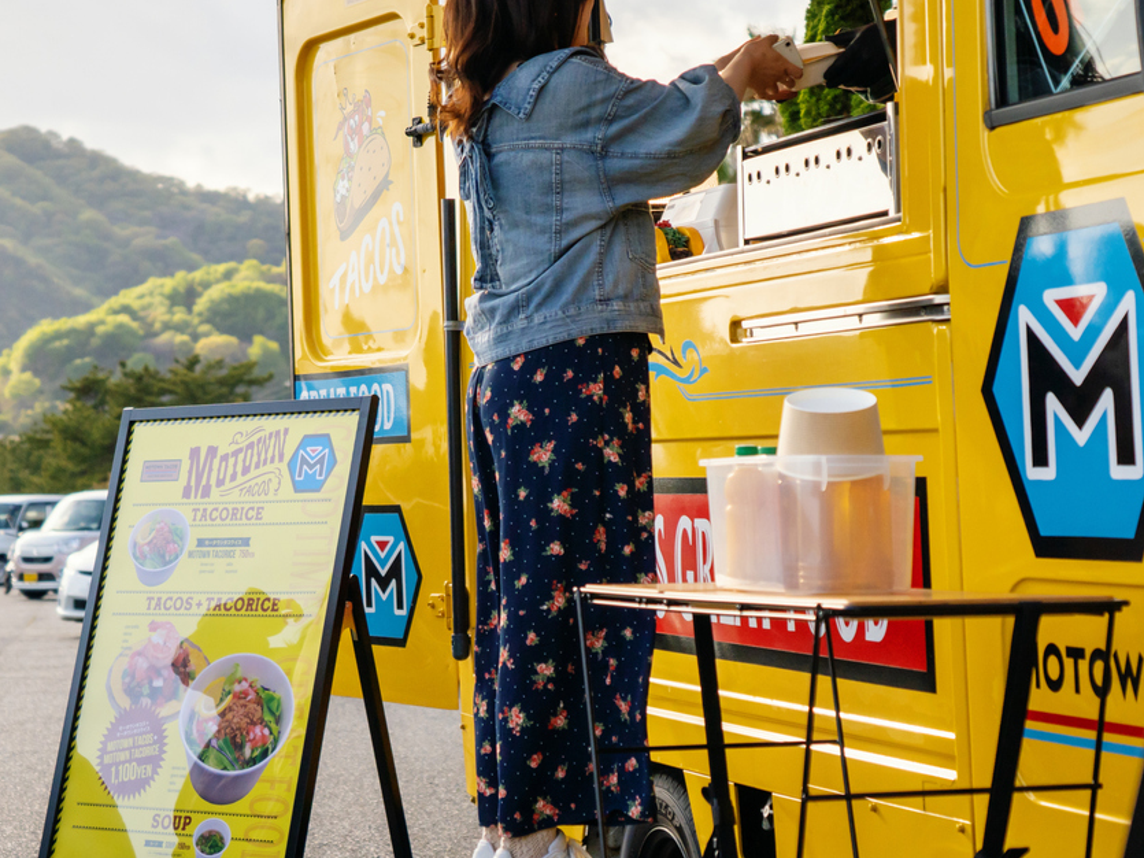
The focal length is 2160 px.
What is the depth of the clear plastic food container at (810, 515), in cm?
318.9
